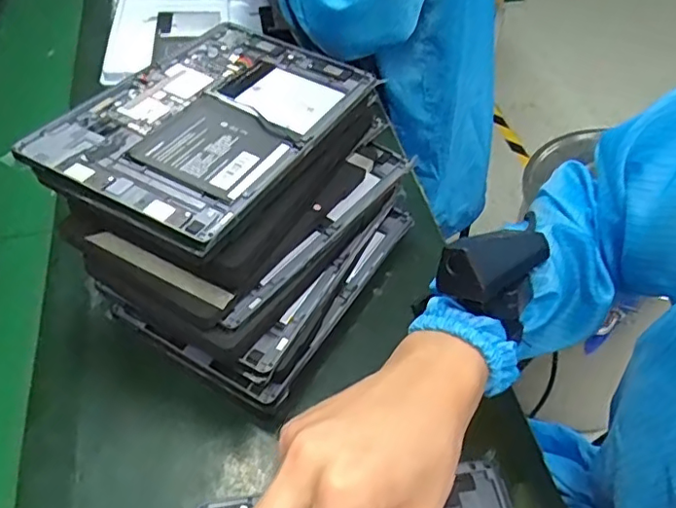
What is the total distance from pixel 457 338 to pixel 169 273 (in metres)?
0.226

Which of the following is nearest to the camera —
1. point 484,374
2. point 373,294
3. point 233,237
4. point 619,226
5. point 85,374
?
point 484,374

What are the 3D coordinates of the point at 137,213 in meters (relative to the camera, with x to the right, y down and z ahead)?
(-0.130, -0.026, 0.373)

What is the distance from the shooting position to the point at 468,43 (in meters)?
0.856

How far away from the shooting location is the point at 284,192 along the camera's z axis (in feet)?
1.445

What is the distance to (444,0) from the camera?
0.783 m

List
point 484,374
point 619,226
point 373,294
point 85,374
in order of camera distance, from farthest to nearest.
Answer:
point 373,294
point 85,374
point 619,226
point 484,374

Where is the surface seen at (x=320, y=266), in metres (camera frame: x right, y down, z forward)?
(-0.015, 0.010, 0.475)

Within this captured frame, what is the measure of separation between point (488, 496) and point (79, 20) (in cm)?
93.9

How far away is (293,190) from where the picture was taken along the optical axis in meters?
0.456

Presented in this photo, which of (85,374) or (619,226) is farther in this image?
(85,374)

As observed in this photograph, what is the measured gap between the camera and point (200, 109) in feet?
1.534

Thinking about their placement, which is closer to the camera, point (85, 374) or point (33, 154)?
point (33, 154)

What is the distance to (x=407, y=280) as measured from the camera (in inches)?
22.57

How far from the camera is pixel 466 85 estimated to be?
0.908 metres

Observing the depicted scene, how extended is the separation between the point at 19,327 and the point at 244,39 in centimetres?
33.8

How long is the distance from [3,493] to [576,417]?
3.513 feet

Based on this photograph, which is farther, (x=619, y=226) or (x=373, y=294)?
(x=373, y=294)

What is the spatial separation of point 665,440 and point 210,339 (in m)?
0.296

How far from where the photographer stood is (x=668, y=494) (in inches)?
12.17

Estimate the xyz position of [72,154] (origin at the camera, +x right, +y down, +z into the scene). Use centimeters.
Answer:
(-19.0, -7.1, 41.2)

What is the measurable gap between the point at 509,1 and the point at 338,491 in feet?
6.278

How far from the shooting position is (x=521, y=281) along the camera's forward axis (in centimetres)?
32.4
